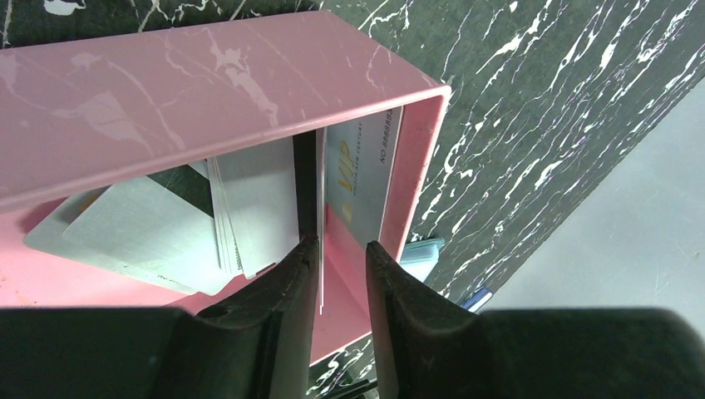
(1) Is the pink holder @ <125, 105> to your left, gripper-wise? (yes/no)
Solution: Yes.
